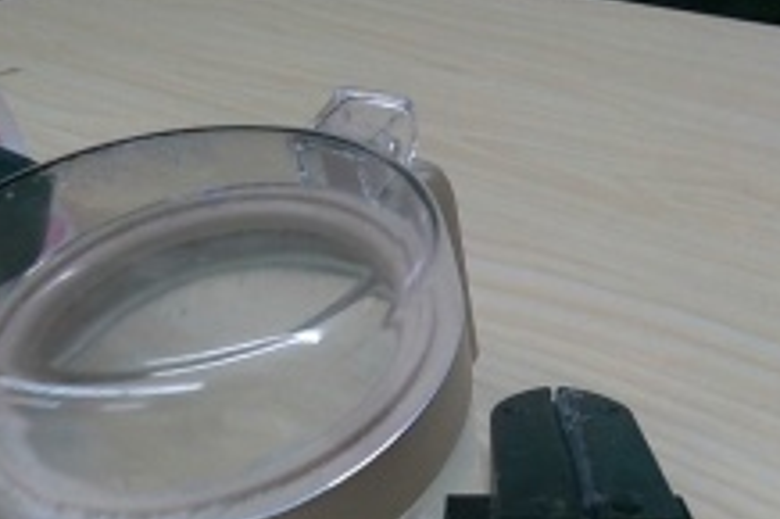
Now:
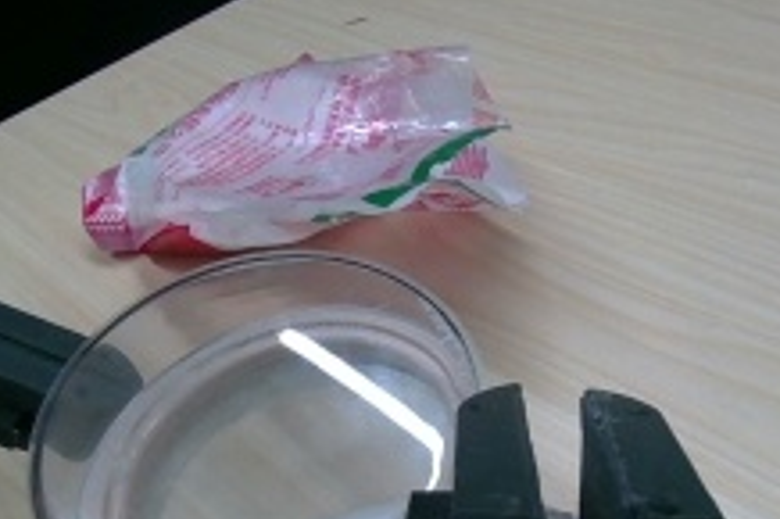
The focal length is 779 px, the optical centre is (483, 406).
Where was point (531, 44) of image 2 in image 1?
[187, 99]
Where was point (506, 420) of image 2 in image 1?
on the gripper
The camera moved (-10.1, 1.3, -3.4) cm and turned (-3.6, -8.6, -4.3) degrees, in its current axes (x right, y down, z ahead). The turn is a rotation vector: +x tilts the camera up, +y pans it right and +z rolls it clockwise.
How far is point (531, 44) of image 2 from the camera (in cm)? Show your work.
Same point in image 1: (187, 99)
Lens distortion: small
With the camera's turn undone = (187, 99) rotated by (3.6, 8.6, 4.3) degrees = (333, 38)
Shift in x = 333 - 531 = -198 px
Pixels from centre = 333 - 483 = -150 px
Depth = (focal length * move right - pixels from centre * move ahead) / shift = (779 * (-10.1) - (-150) * (-3.4)) / (-198) = (-7867.9 - 510) / (-198) = -8377.9 / (-198) = 42.3 cm
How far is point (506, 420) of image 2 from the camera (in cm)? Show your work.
Same point in image 1: it moves with the camera, so can't triangulate
Depth by eye: about 9.6 cm
